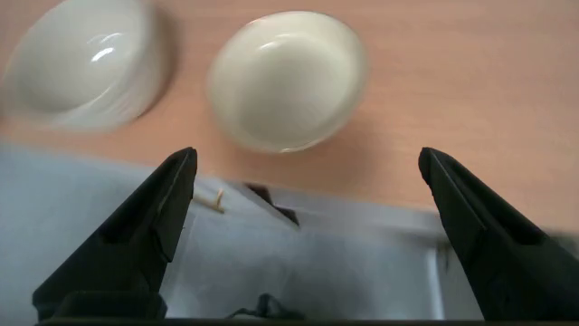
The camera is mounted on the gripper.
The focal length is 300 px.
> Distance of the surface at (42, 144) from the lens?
The camera is 11.7 in from the surface at (42, 144).
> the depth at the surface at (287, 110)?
It's about 10.3 in away.
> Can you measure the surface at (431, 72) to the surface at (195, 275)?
39.2 in
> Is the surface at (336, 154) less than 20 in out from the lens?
Yes.
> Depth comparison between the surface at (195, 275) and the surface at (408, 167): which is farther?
It's the surface at (195, 275).
